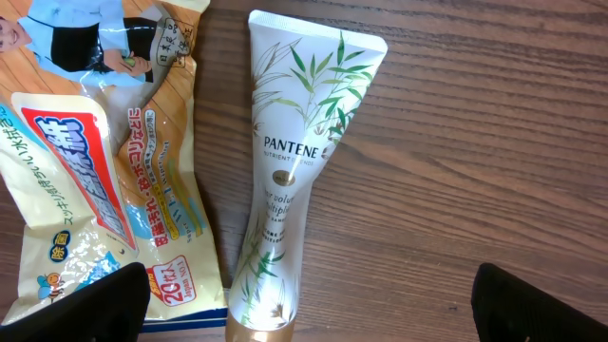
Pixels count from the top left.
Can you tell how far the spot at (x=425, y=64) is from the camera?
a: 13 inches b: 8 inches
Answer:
b
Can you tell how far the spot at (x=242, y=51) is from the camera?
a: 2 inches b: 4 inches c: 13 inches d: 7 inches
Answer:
d
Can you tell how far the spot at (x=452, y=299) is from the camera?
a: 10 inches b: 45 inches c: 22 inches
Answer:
a
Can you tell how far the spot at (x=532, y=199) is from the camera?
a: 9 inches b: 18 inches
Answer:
a
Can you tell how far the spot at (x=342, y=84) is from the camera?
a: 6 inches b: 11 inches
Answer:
a
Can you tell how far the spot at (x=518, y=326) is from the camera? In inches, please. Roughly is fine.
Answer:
3 inches
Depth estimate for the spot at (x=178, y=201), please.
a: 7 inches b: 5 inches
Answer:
a
